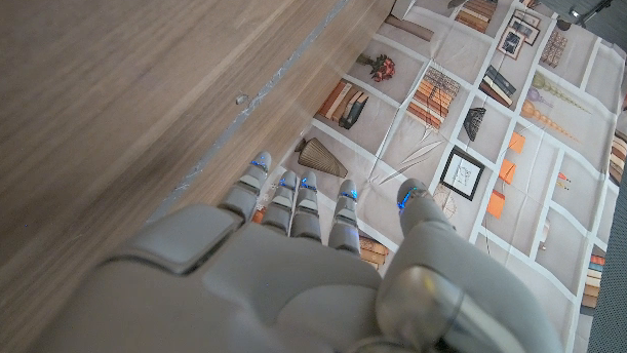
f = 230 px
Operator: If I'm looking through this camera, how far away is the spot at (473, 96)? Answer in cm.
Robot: 66.2
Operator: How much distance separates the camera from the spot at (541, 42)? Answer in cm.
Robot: 75.0
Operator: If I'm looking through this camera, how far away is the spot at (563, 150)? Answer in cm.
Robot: 64.3
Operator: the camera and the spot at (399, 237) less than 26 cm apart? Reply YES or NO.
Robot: NO.
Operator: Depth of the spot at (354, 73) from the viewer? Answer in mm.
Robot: 650
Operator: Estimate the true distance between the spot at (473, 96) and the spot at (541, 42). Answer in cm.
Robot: 36.4
